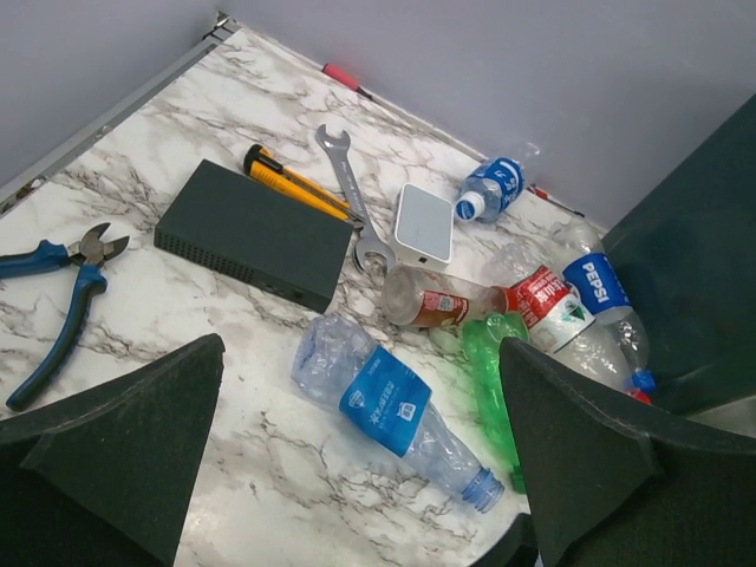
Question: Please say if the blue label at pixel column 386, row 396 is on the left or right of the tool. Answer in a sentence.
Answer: The lateral correction needed for the blue label at pixel column 386, row 396 is to the right.

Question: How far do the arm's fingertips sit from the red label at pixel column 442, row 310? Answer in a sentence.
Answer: Measured at the fingertips, my distance to the red label at pixel column 442, row 310 is 11.1 inches.

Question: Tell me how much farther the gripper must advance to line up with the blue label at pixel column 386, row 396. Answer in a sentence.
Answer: Along the tool axis, the blue label at pixel column 386, row 396 sits beyond the tool tip by 3.5 inches.

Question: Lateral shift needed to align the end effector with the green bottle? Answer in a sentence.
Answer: The side offset from the fingertips to the green bottle works out to 4.0 inches right.

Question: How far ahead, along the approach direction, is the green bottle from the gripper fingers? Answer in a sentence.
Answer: Projected onto the approach axis, the distance from the fingertips to the green bottle comes to 6.2 inches.

